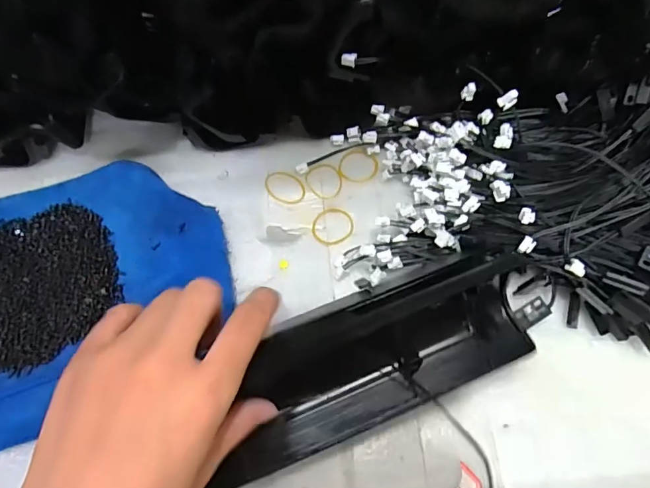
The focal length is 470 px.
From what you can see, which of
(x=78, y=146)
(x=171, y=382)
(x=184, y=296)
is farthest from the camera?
(x=78, y=146)

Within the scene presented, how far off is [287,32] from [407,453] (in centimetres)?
27.4

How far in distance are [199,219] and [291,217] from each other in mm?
67

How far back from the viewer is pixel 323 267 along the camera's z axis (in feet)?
1.10

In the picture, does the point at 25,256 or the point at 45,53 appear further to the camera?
the point at 25,256

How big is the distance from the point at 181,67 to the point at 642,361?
0.35 metres

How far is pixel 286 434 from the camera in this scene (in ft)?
0.87

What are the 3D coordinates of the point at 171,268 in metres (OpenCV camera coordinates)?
(-0.109, 0.017, 0.335)

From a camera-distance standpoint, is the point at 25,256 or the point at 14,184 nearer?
the point at 25,256

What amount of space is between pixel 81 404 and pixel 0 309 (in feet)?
0.55

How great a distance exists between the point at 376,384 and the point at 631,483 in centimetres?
16.3

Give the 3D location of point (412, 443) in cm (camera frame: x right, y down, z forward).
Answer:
(5.3, 12.1, 28.7)

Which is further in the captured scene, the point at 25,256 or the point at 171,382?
the point at 25,256

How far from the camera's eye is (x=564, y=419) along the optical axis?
29.3 centimetres

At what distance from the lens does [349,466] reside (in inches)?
11.19

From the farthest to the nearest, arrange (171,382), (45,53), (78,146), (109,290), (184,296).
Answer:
(78,146)
(109,290)
(45,53)
(184,296)
(171,382)

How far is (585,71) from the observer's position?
0.32 meters

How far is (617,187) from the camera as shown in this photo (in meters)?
0.29

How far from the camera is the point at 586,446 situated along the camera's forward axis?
0.29m

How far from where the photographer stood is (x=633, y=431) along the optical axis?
290 mm

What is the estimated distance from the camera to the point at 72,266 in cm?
32.5

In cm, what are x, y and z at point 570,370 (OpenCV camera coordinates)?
(15.9, 8.1, 30.2)

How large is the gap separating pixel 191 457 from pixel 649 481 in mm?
267
